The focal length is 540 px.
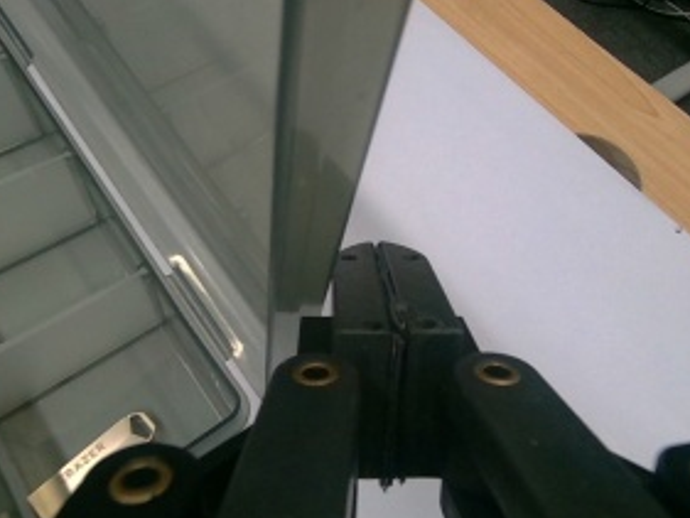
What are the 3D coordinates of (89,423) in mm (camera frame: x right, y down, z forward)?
(-81, 52, 167)

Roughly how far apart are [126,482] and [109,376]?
13.2 cm

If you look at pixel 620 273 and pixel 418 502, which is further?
pixel 620 273

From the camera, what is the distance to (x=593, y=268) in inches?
9.04

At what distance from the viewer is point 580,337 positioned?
213 mm

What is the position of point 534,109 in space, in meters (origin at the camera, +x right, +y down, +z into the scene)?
(0.095, -0.075, 0.269)

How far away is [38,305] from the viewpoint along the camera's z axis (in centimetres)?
18.1

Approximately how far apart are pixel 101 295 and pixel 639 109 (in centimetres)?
30.4

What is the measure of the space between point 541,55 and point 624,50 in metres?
1.36

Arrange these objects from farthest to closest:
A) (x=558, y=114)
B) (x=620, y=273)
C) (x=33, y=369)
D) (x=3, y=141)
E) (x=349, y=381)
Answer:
1. (x=558, y=114)
2. (x=620, y=273)
3. (x=3, y=141)
4. (x=33, y=369)
5. (x=349, y=381)

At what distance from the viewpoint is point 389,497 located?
0.576 feet

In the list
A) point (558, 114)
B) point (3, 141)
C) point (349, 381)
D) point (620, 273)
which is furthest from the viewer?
point (558, 114)

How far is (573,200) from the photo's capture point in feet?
0.80

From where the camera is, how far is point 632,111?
30.7 cm

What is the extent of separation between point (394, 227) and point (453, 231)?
0.03 m

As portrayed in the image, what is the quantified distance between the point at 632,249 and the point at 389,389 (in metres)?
0.20

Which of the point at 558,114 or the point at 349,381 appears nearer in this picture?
the point at 349,381

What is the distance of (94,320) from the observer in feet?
0.51

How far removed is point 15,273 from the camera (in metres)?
0.18

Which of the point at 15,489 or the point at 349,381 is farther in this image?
the point at 15,489

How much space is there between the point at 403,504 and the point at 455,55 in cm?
21.6

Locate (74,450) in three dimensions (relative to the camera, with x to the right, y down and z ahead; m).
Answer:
(-0.084, 0.059, 0.163)

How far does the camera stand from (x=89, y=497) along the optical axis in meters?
0.05
